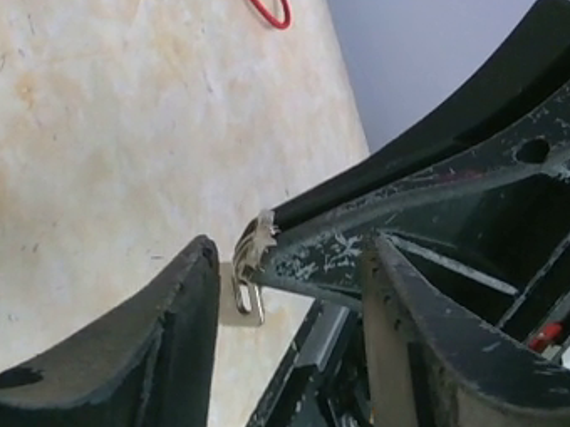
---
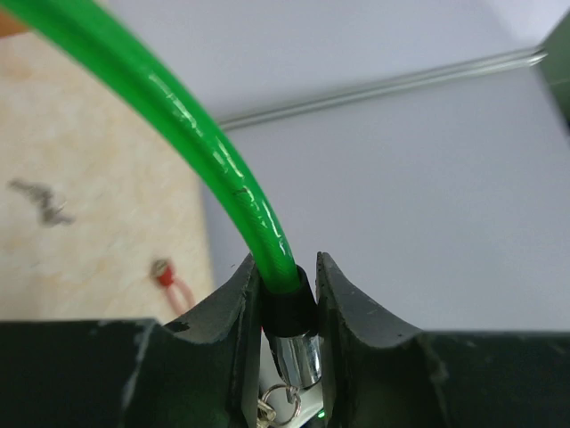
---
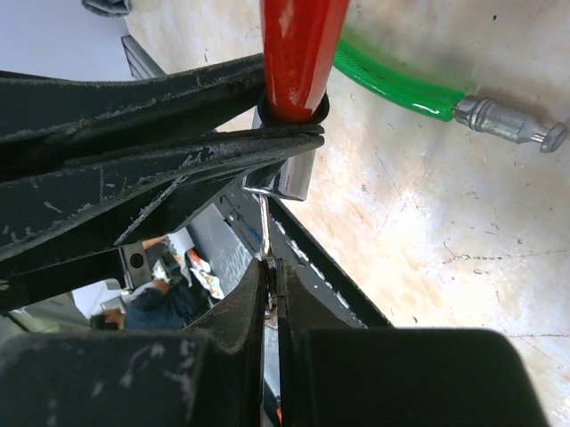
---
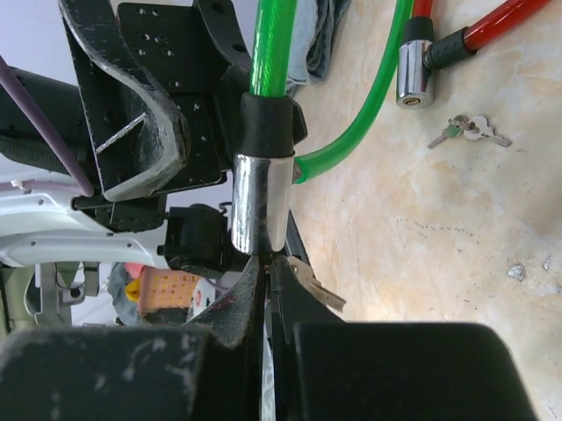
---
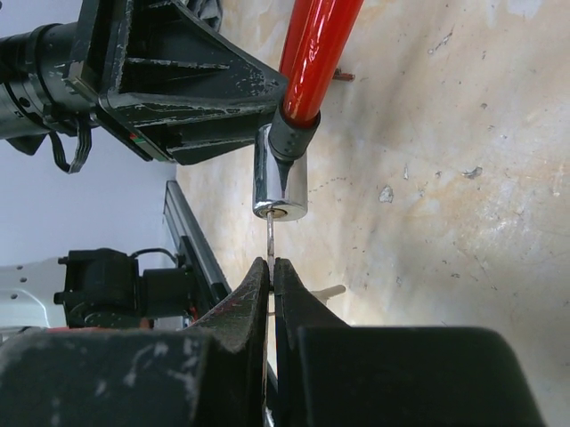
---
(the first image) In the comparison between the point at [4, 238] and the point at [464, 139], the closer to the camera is the point at [464, 139].
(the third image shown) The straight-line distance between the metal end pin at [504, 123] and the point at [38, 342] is 13 cm.
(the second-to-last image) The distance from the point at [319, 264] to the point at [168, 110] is 29 cm.
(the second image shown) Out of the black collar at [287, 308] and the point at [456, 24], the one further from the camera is the point at [456, 24].
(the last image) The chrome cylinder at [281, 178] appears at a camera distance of 15 cm.
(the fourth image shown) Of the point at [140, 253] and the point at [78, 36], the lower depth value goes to the point at [78, 36].
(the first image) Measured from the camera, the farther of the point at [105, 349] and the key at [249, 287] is the key at [249, 287].
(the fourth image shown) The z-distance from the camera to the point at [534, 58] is 17 cm.
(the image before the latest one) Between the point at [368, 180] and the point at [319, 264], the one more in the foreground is the point at [368, 180].
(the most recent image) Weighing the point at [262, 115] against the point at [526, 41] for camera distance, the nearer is the point at [526, 41].
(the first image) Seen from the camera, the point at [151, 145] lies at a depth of 34 cm.
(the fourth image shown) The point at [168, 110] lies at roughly 11 cm from the camera.
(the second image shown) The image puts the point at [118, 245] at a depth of 44 cm.
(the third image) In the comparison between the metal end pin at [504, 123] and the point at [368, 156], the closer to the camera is the metal end pin at [504, 123].
